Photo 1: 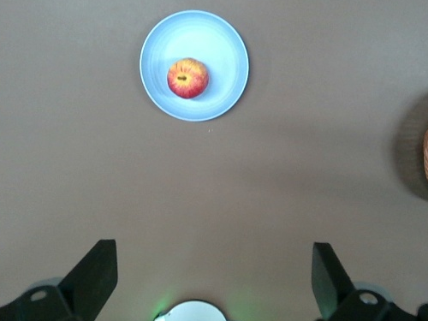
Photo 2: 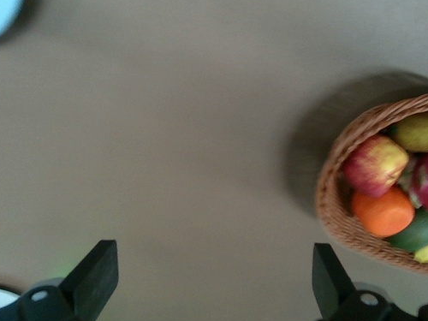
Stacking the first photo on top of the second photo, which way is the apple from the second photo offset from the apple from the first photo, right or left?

Right.

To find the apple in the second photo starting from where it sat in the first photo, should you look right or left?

Right.

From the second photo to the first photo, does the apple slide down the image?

No.

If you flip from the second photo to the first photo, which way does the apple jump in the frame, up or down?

Up.

